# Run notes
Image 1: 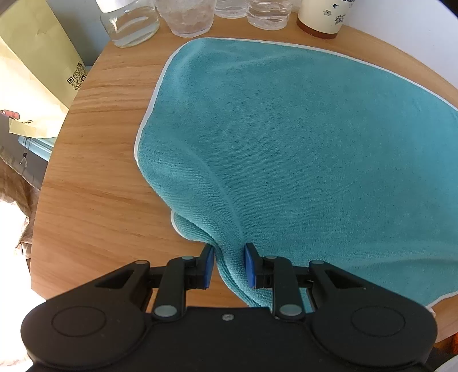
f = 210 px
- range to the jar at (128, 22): 19 centimetres.
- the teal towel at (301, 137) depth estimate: 19 centimetres.
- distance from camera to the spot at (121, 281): 8 centimetres.
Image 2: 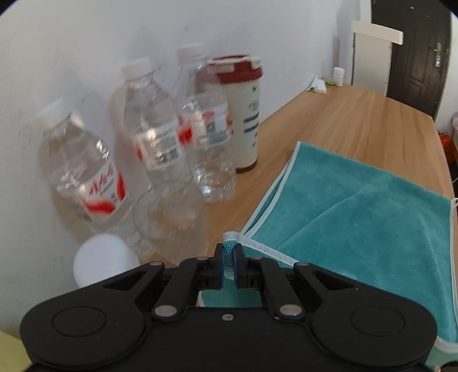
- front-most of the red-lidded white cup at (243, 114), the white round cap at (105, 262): The white round cap.
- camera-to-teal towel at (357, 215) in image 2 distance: 28 centimetres.
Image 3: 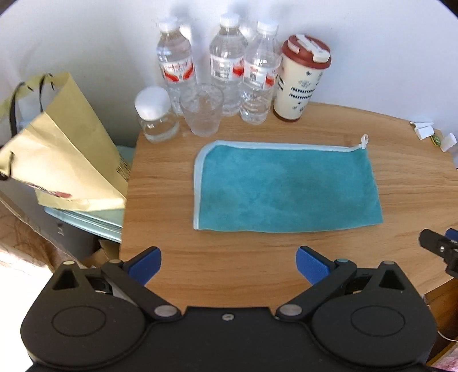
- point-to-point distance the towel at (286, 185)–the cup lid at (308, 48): 25 centimetres.
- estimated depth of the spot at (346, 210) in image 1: 17 centimetres.
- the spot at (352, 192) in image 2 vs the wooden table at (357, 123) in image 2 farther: The wooden table at (357, 123) in image 2.
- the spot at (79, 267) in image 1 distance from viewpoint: 17 centimetres.
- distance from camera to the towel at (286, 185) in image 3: 39 centimetres.
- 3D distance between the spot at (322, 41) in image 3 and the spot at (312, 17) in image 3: 5 centimetres.
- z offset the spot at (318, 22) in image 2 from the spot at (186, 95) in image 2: 32 centimetres.
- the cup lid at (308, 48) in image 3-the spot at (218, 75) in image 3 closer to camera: The cup lid at (308, 48) in image 3.
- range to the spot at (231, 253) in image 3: 35 centimetres.
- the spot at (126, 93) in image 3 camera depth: 40 centimetres.
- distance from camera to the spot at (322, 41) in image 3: 28 centimetres.
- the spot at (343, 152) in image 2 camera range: 38 centimetres.
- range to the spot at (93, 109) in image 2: 18 centimetres.
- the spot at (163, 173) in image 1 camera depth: 16 centimetres.
